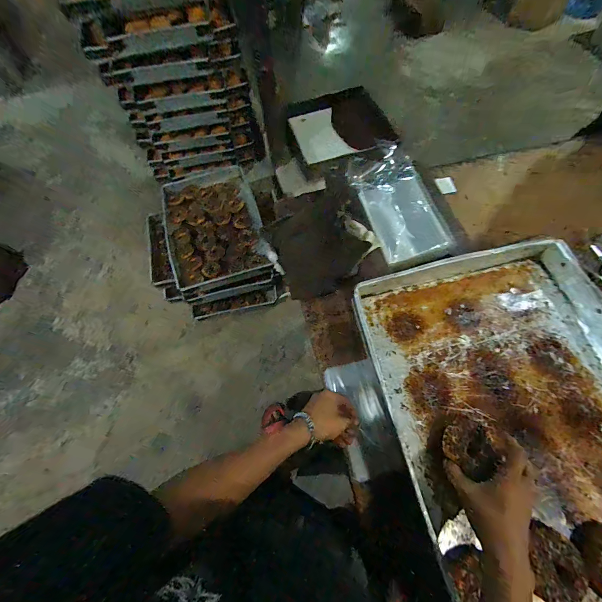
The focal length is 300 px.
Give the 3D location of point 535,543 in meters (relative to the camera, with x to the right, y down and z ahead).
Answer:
(0.322, 0.332, 0.412)

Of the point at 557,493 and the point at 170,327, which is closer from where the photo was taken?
the point at 557,493

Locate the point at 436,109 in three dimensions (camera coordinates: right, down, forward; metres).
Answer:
(0.970, -1.370, 2.155)

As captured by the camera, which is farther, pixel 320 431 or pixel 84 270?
pixel 84 270

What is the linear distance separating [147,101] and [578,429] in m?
1.837

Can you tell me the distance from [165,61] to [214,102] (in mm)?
237

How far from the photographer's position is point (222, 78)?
1.353m

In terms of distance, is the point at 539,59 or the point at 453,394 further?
the point at 539,59

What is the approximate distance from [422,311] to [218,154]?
1.563m

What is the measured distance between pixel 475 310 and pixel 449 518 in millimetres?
342

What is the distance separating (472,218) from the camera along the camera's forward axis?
700mm

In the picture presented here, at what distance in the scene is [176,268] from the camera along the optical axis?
4.197 ft

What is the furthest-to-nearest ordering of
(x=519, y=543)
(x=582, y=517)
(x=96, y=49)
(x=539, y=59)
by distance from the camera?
(x=539, y=59)
(x=96, y=49)
(x=582, y=517)
(x=519, y=543)

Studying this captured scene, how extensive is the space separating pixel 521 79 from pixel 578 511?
2605 millimetres

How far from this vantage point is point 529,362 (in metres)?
0.527

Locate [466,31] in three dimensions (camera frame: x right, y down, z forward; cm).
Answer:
(108.1, -176.3, 196.7)

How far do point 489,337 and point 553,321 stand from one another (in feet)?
0.401

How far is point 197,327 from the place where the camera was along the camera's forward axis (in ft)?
4.466

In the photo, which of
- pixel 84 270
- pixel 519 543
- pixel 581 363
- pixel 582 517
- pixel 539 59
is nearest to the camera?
pixel 519 543

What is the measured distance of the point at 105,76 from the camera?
4.383 feet

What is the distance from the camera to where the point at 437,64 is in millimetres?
2075

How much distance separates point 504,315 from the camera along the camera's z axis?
1.834ft

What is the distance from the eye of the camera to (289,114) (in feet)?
5.627
